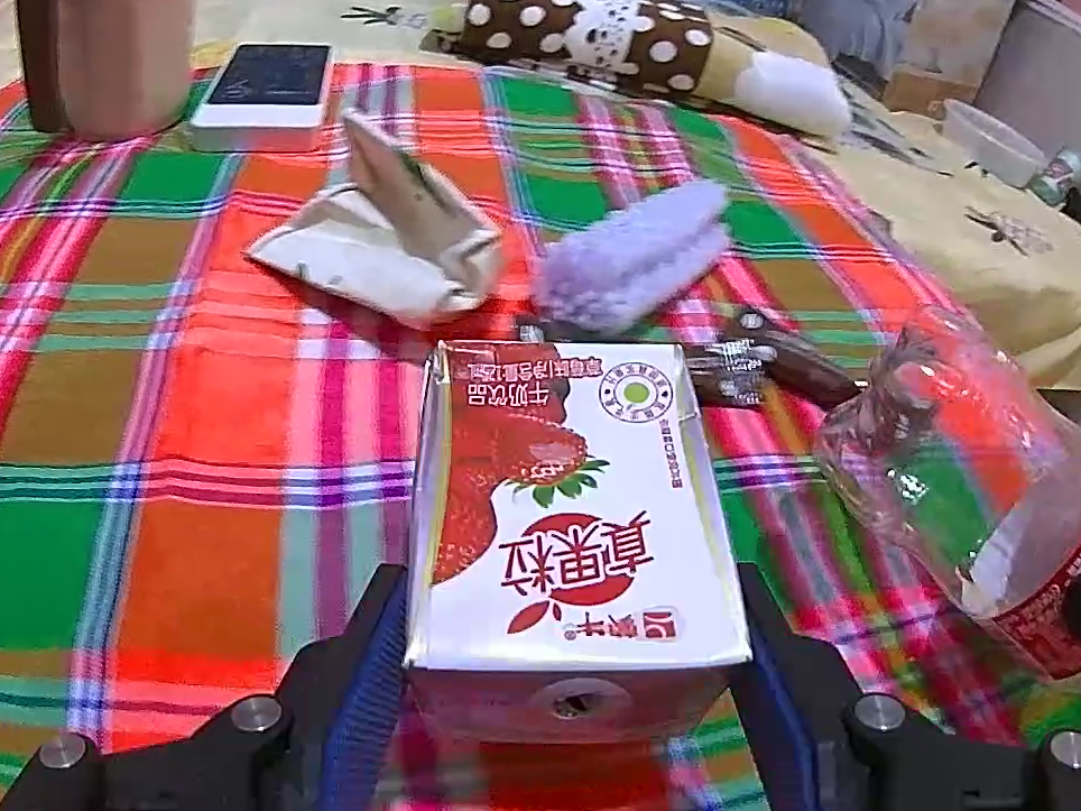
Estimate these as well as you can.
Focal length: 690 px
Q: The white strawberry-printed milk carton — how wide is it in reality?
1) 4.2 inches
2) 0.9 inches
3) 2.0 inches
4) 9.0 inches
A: 3
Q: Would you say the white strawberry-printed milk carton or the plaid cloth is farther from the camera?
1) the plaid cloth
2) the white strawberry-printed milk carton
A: 1
